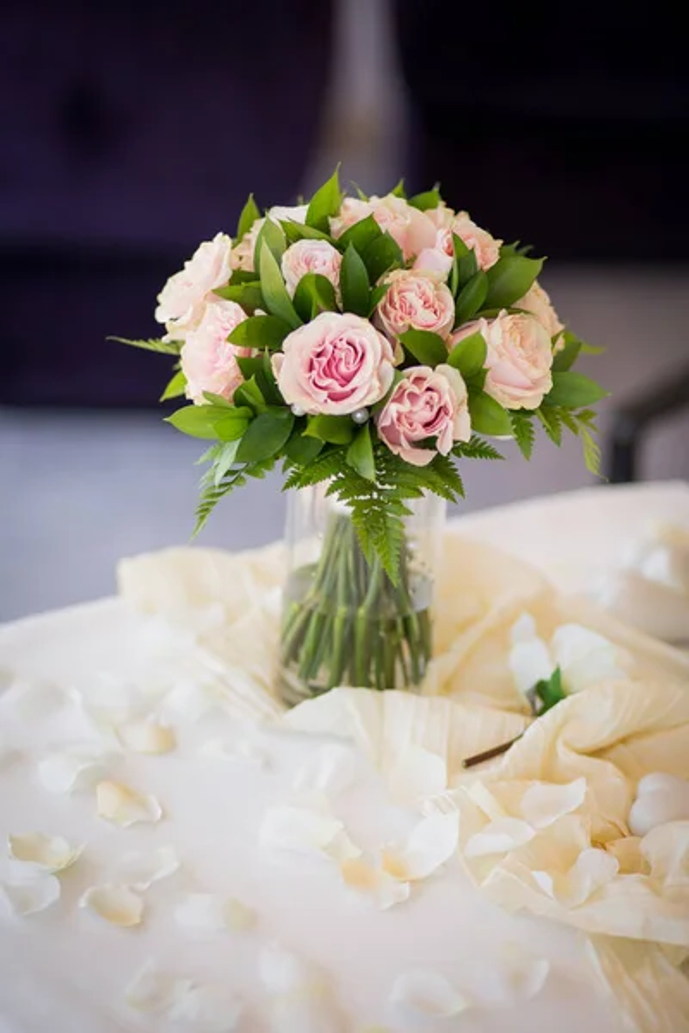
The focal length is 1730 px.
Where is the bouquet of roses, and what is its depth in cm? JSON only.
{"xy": [366, 369], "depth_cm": 92.0}
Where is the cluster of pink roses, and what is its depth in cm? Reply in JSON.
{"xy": [362, 343], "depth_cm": 92.4}
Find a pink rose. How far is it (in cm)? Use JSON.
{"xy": [335, 365], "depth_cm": 92.4}
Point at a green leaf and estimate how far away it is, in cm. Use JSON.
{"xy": [211, 420], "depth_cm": 96.0}
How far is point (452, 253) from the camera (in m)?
0.973
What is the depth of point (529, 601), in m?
1.167
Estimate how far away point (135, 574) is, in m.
1.180
